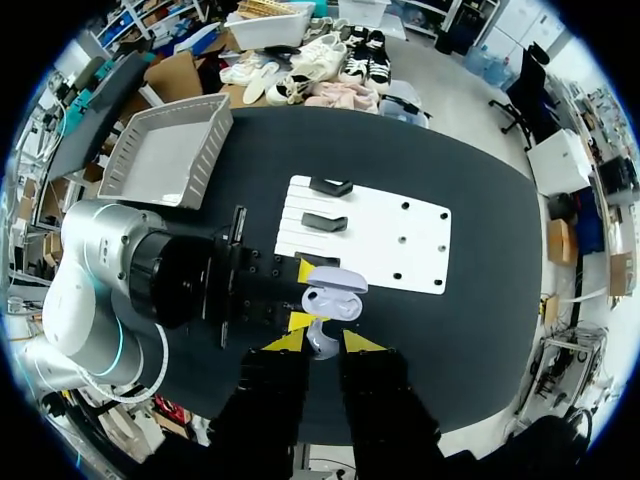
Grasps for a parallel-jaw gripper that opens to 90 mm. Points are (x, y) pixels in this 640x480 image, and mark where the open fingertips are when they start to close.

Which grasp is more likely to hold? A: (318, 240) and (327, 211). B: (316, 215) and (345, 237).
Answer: A

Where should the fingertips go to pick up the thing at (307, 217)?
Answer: [[321, 238], [325, 212]]

